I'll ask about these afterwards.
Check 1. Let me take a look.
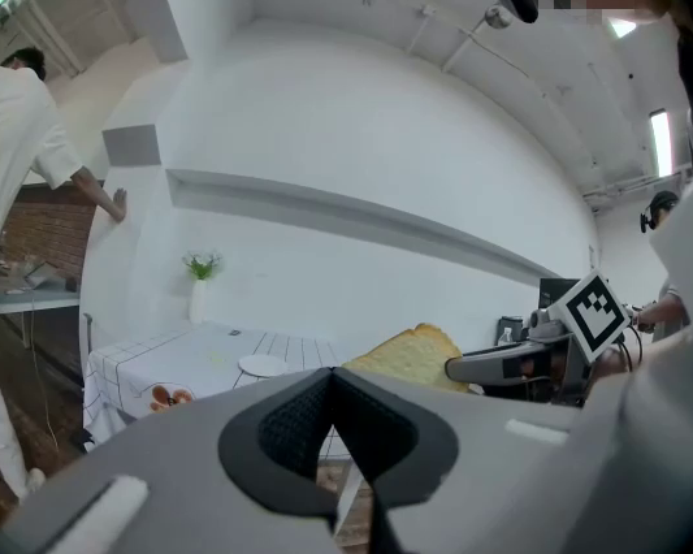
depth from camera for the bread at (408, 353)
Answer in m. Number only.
0.210

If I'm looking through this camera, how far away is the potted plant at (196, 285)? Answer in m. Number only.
0.776

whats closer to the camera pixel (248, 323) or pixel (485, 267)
pixel (248, 323)

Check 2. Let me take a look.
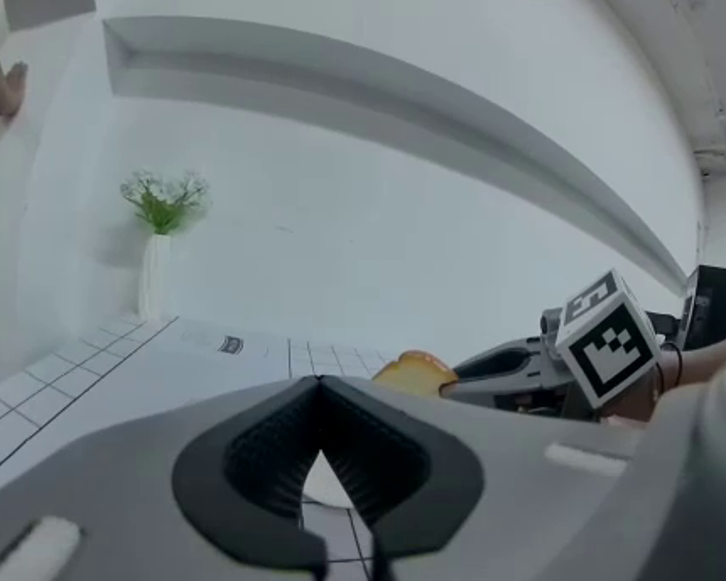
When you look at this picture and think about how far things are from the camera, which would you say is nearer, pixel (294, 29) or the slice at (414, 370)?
slice at (414, 370)

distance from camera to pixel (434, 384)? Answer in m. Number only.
0.262

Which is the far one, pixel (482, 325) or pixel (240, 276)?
pixel (482, 325)

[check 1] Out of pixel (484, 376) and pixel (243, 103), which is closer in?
pixel (484, 376)

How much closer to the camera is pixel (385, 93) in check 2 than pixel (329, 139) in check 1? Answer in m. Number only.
0.279

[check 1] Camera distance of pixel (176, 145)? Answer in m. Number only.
0.670

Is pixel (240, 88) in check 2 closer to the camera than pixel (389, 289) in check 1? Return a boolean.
True

